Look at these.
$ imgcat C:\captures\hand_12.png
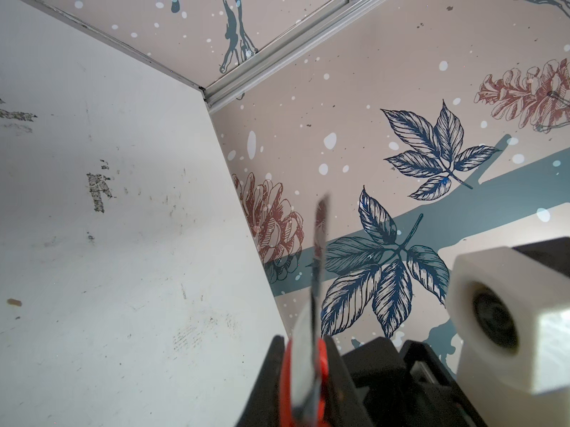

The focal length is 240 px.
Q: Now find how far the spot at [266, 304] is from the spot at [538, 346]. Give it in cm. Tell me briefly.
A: I'd say 49.1 cm.
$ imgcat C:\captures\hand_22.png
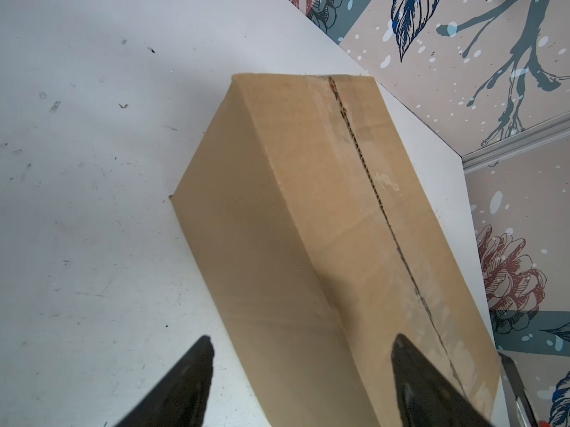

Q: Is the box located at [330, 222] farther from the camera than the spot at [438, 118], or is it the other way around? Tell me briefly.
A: The spot at [438, 118] sits farther back.
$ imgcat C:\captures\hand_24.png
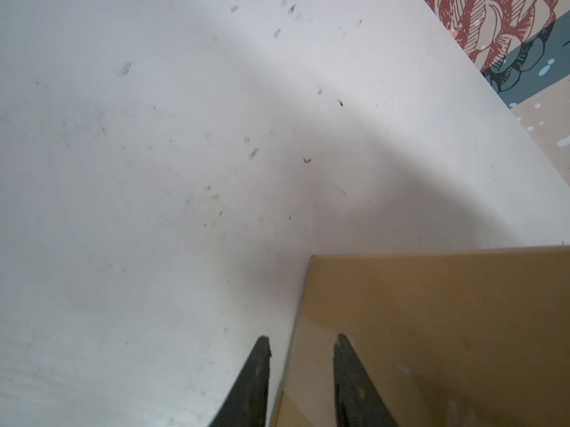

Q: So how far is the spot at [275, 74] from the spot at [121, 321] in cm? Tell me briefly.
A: I'd say 20.6 cm.
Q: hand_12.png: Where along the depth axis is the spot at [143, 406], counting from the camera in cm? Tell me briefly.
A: That's 26.6 cm.
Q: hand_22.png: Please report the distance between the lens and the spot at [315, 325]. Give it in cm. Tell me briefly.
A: Depth: 12.5 cm.
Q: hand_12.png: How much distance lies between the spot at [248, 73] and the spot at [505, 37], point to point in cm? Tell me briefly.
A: It's about 51.8 cm.
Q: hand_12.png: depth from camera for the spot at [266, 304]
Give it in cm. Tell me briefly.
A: Approximately 51.9 cm.
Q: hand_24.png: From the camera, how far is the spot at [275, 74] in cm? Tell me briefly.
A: Roughly 21.4 cm from the viewpoint.
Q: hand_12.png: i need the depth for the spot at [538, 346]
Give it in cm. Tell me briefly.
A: 6.3 cm from the camera.
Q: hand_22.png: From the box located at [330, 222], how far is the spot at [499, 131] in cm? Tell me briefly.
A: Around 82.1 cm, point to point.
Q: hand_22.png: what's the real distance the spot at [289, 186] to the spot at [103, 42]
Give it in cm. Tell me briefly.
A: Just about 26.3 cm.
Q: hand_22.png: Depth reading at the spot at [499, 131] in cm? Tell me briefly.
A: About 64.3 cm from the camera.
